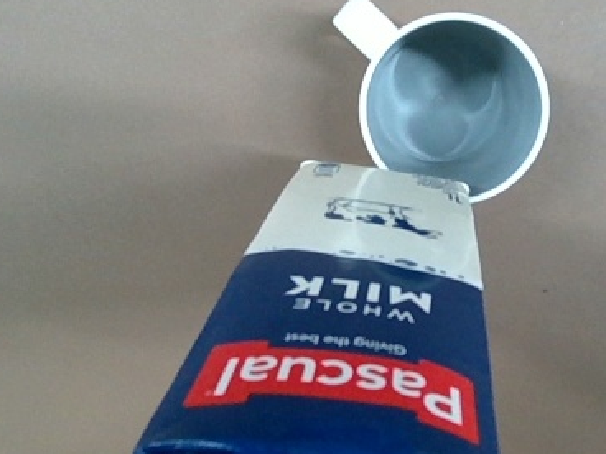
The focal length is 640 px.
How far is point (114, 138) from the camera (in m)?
0.380
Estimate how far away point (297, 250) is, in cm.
16.0
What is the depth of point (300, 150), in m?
0.379
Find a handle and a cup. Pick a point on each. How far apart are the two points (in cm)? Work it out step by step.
Handle: pixel (359, 20), depth ≈ 34.2 cm
Cup: pixel (455, 106), depth ≈ 36.0 cm
Difference in the image plane ≈ 6.8 cm
Depth difference = 36.0 − 34.2 = 1.8 cm
Straight-line distance = √(difference in the image plane² + depth difference²) = √(6.8² + 1.8²) = 7.0 cm
